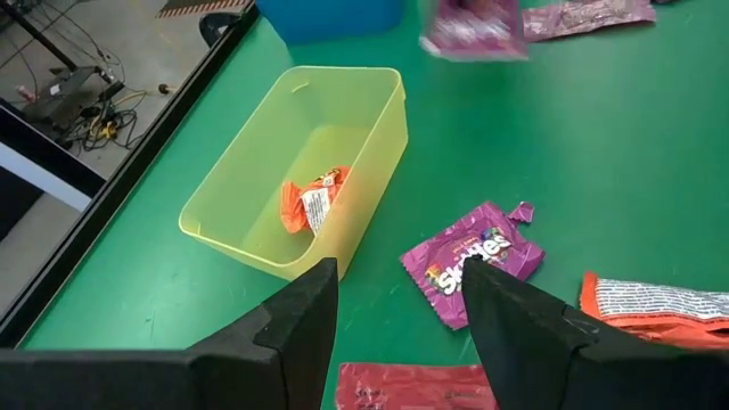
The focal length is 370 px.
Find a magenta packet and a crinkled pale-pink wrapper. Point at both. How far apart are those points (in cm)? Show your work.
Magenta packet: at (474, 33), depth ≈ 29.8 cm
Crinkled pale-pink wrapper: at (571, 17), depth ≈ 35.7 cm
Gap in the image plane ≈ 12.1 cm
Depth gap = 35.7 - 29.8 = 5.9 cm
Total distance = √(gap in the image plane² + depth gap²) = √(12.1² + 5.9²) = 13.5 cm
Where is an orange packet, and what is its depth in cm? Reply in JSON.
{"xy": [308, 201], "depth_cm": 29.1}
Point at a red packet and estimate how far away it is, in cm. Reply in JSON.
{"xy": [376, 386], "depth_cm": 23.1}
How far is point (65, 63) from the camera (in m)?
2.71
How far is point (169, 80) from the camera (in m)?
2.47
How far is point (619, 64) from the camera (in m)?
0.32
